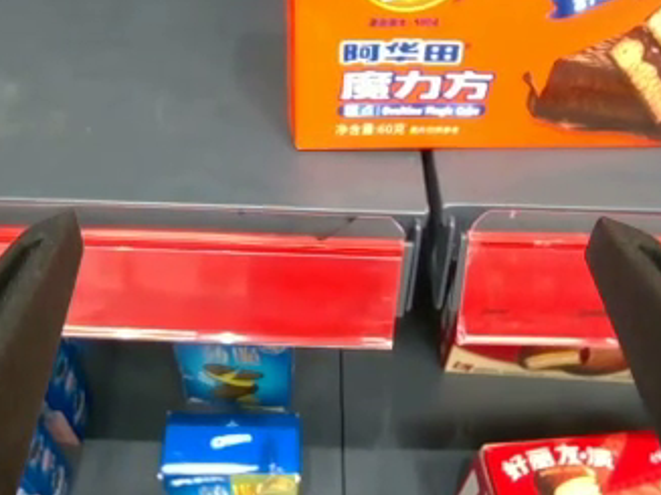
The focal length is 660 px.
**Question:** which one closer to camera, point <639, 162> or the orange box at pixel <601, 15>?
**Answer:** the orange box at pixel <601, 15>

